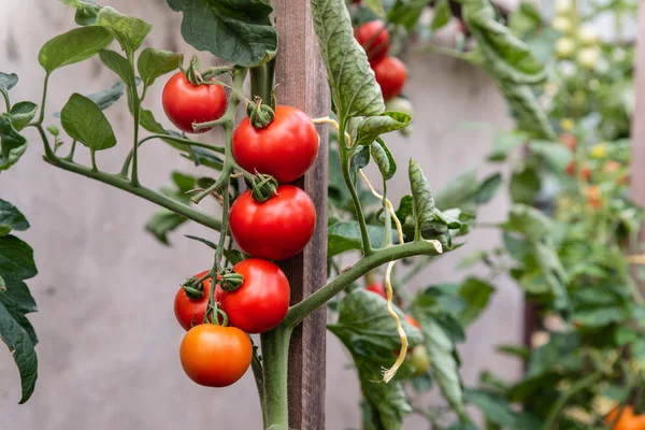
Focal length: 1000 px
For a two-finger grasp, how wide is the small red tomato at 273,224? In inches, please.
Answer:
2.4 inches.
Longest visible extent of the tomato branch at 355,275? In inches, please.
Answer:
4.8 inches.
Along its longest axis, how long is the green stem at 135,190? In inches, please.
Answer:
5.6 inches.
I need the width of the tomato branch at 355,275. In inches, please.
Answer:
0.4 inches.
Determine the physical width of the ripe red tomato at 277,145. In inches, please.
Answer:
2.4 inches.
